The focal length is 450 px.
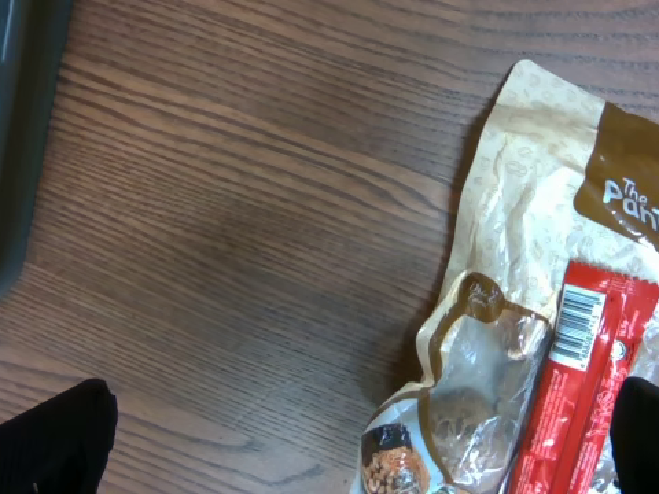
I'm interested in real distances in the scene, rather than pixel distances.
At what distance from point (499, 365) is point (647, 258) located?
0.076 meters

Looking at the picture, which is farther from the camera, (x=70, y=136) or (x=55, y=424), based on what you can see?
(x=70, y=136)

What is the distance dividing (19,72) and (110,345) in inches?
5.54

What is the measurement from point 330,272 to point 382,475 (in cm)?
9.6

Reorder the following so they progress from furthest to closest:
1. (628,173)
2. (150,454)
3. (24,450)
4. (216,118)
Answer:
1. (150,454)
2. (216,118)
3. (628,173)
4. (24,450)

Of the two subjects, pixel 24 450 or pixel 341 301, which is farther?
pixel 341 301

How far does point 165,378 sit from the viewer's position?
0.248m

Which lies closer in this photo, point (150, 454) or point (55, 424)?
point (55, 424)

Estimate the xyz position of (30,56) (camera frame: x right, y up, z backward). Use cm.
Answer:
(-13.4, 8.6, -20.7)

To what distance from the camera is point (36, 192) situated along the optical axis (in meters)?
0.244

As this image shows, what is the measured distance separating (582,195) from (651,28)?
0.085 m

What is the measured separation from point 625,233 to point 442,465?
12.6 centimetres

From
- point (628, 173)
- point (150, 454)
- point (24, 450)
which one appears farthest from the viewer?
point (150, 454)

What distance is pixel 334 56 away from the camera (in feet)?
0.695

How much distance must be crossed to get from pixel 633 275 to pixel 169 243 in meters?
0.217

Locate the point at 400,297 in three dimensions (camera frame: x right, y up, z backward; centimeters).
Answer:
(3.6, -2.5, -22.2)

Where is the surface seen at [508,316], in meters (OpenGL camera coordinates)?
(0.078, -0.030, -0.189)

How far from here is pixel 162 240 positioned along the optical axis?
0.779ft

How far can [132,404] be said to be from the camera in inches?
10.00

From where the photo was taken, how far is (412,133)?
21.1cm

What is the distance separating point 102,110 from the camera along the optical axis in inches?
9.19

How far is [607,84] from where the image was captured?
0.638ft

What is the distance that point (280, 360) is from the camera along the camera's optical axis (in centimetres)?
23.6
